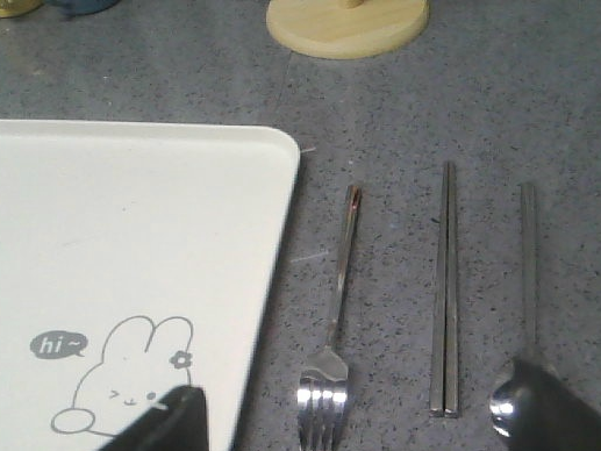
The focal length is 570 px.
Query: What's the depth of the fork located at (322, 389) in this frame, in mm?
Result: 292 mm
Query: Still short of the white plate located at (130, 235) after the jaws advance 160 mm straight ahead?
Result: yes
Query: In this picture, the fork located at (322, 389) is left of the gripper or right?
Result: left
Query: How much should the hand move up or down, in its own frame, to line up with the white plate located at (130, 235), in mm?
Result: down 40 mm
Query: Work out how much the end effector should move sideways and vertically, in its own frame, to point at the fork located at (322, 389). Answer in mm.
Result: left 19 mm, then down 91 mm
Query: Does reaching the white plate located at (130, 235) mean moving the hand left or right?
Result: left
